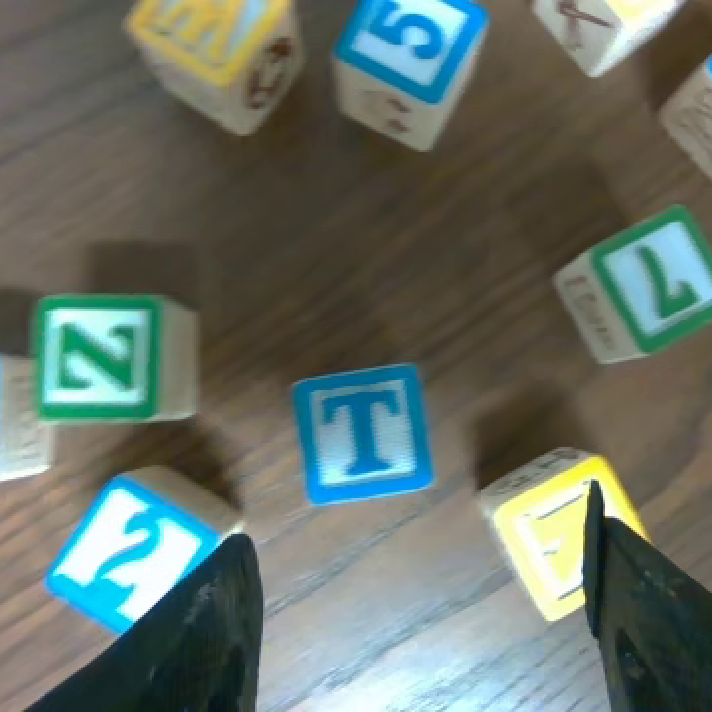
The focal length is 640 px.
Quick check: width of the blue-edged block at [358, 408]?
A) 3.0 cm
B) 4.6 cm
A) 3.0 cm
Guess how far the blue-edged block at [358, 408] is from the lens.
A) 3.9 cm
B) 15.2 cm
C) 7.7 cm
D) 29.7 cm
B) 15.2 cm
Range to the yellow cube at [533, 503]?
A) 15.2 cm
B) 8.8 cm
A) 15.2 cm
